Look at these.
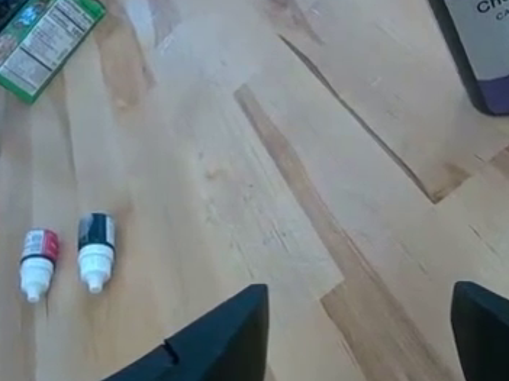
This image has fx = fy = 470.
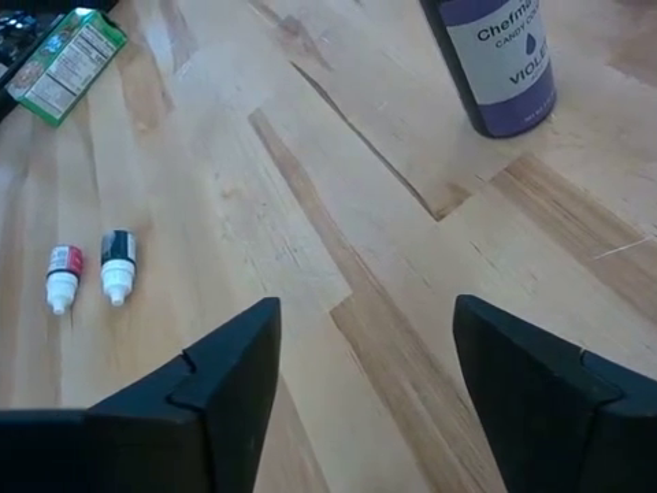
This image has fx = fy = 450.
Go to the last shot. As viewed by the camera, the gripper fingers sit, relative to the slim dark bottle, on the left.
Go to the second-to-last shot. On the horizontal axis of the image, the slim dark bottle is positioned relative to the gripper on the right.
